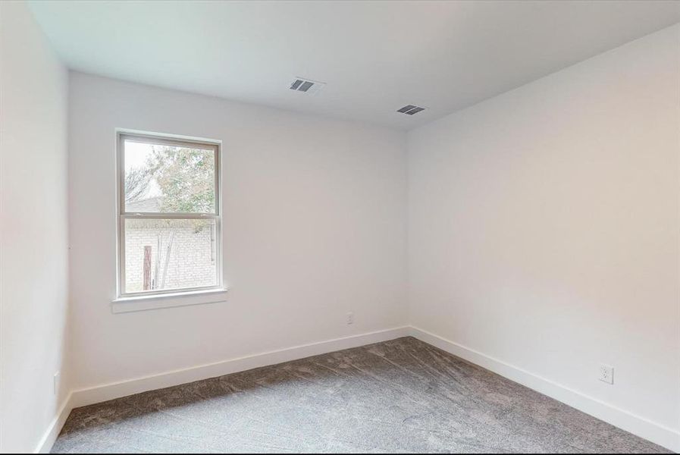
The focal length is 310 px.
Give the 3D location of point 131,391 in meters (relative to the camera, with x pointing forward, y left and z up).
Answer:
(2.43, 1.63, -1.28)

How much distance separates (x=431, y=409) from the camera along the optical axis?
6.39 ft

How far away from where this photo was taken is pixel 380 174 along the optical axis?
372cm

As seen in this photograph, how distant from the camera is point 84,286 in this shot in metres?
2.35

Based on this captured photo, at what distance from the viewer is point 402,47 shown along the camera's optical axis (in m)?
2.07

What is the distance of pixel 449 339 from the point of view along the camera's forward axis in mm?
3361

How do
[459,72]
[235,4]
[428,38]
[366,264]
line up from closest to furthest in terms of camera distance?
[235,4] < [428,38] < [459,72] < [366,264]

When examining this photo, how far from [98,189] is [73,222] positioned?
29 cm

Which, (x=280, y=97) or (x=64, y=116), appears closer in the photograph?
(x=64, y=116)

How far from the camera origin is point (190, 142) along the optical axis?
2.77 m

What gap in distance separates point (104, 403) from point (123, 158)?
1.88 metres

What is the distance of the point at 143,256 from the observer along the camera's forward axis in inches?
103

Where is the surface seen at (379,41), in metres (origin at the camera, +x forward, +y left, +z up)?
(2.00, -0.25, 1.19)

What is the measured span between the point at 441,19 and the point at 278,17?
0.93 meters

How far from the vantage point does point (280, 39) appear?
197 cm

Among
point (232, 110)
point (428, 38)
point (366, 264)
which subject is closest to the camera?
point (428, 38)

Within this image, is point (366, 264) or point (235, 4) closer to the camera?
point (235, 4)

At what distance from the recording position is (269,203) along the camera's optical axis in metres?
3.05

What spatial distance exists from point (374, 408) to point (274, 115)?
2.64 metres

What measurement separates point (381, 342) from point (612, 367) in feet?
6.85

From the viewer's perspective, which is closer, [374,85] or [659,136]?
[659,136]

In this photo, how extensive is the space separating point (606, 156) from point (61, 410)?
3.99 meters

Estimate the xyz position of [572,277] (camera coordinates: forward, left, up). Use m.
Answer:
(2.33, -1.74, -0.38)
